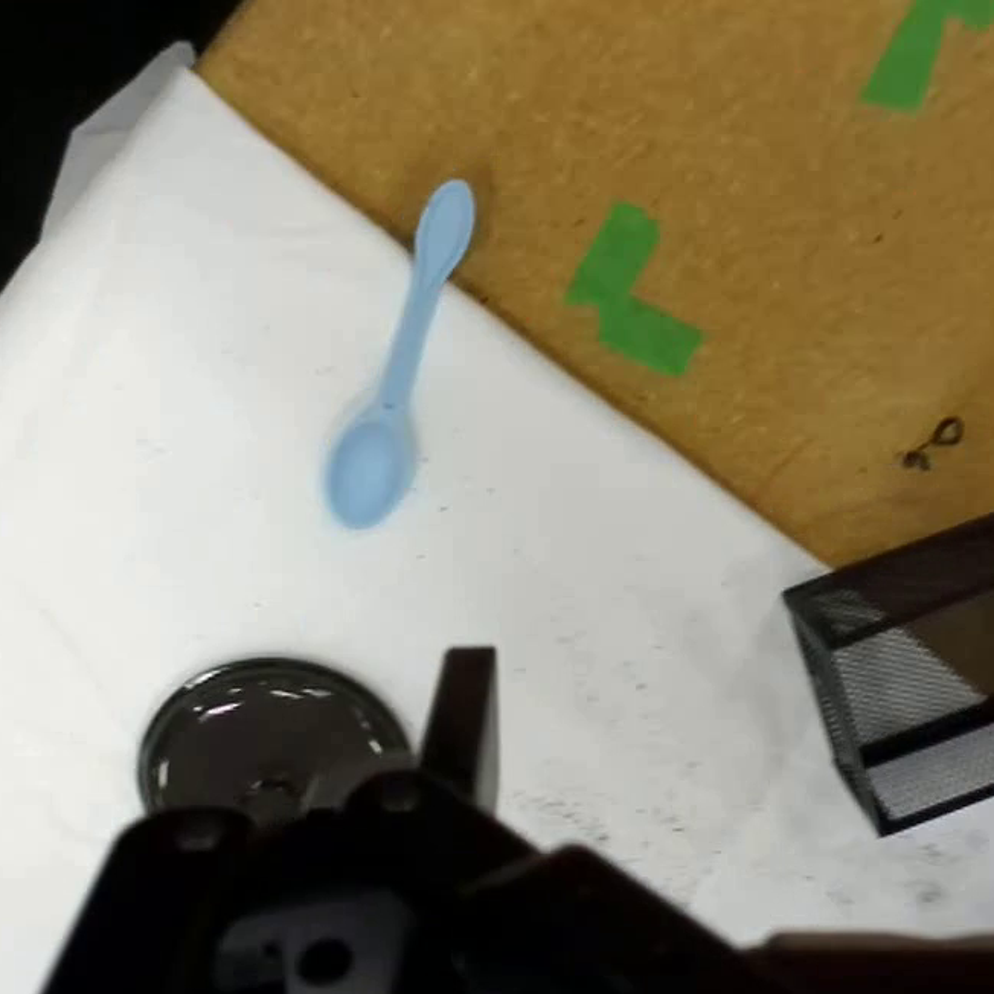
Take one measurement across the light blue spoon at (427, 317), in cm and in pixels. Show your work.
Real span ≈ 14.3 cm
Endpoints: (348, 526), (473, 199)
Span in pixels = √((473 − 348)² + (526 − 199)²) = 350 px
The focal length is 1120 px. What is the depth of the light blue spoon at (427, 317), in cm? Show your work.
Distance from the camera = focal length × real span ÷ span in pixels = 1120 × 14.3 ÷ 350 = 45.8 cm
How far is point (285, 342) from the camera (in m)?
0.44
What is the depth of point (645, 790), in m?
0.54
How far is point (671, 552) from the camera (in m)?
0.49
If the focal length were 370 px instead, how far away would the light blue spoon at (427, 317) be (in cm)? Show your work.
Distance from the camera = focal length × real span ÷ span in pixels = 370 × 14.3 ÷ 350 = 15.1 cm
